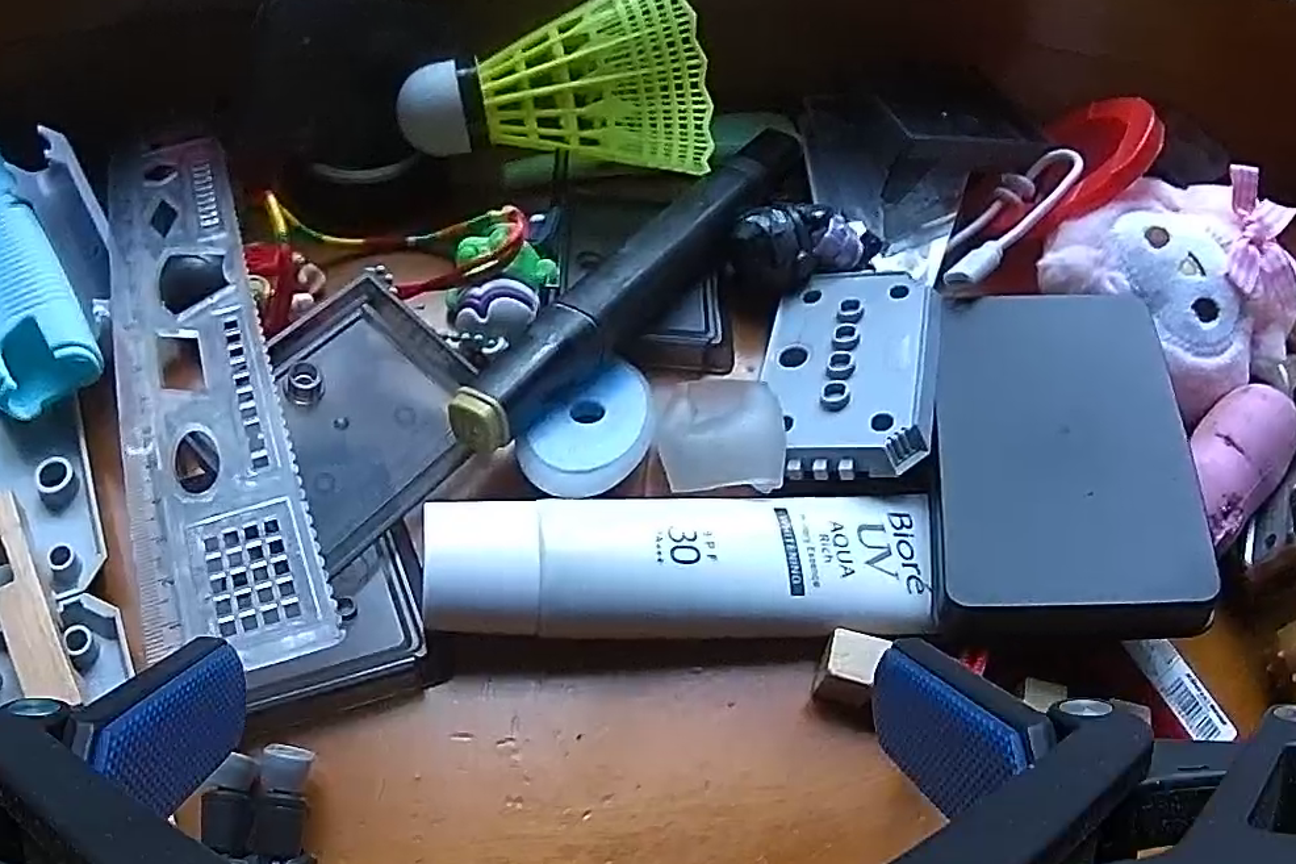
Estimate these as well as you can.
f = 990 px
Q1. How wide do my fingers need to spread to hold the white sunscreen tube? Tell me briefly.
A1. Just about 2.9 cm.

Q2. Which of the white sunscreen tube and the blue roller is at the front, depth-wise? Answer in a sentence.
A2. The white sunscreen tube is closest.

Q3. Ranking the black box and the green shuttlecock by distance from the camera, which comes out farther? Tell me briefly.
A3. Farther: the green shuttlecock

